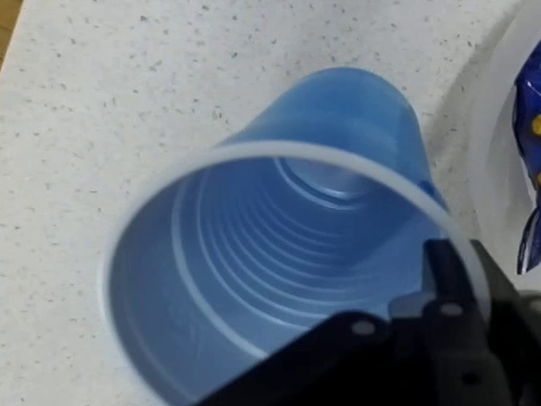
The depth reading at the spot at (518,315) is 12.0 cm.
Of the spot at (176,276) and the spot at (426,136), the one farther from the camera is the spot at (426,136).
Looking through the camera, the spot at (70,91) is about 31.9 cm away.
